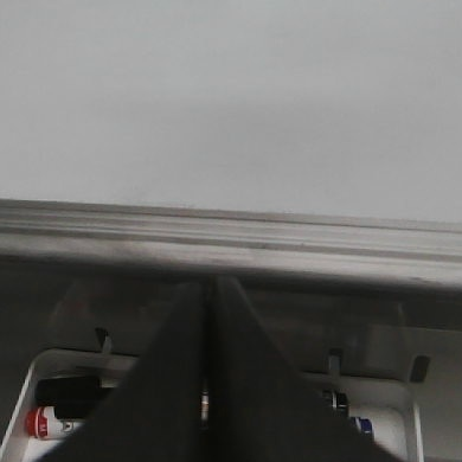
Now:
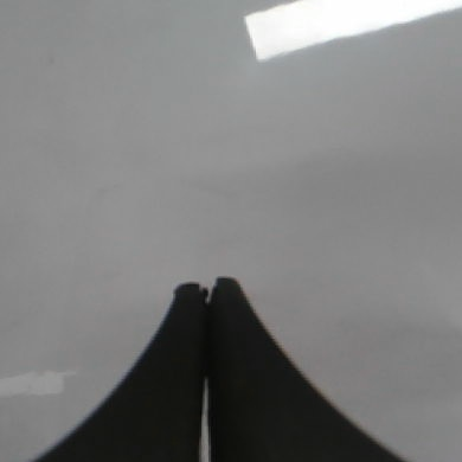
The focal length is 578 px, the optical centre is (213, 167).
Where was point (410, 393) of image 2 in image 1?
[329, 134]
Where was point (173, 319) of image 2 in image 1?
on the gripper
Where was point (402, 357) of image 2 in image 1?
[328, 88]
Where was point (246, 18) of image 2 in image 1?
out of view
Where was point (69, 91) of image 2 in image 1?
out of view
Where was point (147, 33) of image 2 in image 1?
out of view
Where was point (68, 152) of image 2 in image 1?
out of view
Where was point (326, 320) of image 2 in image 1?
[243, 35]
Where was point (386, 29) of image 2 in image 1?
out of view
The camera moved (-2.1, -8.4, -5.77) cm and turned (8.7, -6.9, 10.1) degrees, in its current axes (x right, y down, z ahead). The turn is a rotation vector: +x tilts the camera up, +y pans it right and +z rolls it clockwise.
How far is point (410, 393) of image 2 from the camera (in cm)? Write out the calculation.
Same point in image 1: (329, 134)
Lens distortion: small
With the camera's turn undone = (329, 134) rotated by (-8.7, 6.9, -10.1) degrees = (403, 195)
Parallax in y = 195 − 393 = -198 px
Pixels from centre = 195 − 167 = 28 px
Depth = (focal length × move down − pixels from centre × move ahead) / parallax = (578 × (-8.4) − 28 × (-5.77)) / (-198) = (-4855.2 − (-161.56)) / (-198) = -4693.64 / (-198) = 23.7 cm
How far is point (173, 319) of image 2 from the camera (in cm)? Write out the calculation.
Same point in image 1: it moves with the camera, so can't triangulate
Depth ≈ 9.7 cm
